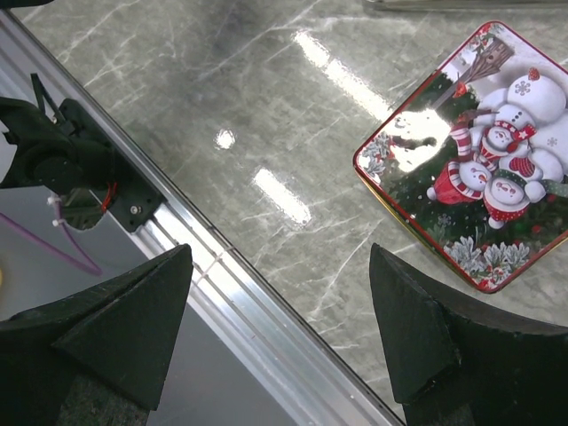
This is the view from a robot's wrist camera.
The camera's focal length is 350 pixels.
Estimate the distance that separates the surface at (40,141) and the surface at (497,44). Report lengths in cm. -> 42cm.
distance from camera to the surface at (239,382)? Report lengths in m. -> 0.43m.
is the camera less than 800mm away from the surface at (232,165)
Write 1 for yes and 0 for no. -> 1
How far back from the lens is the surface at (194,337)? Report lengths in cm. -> 45cm.
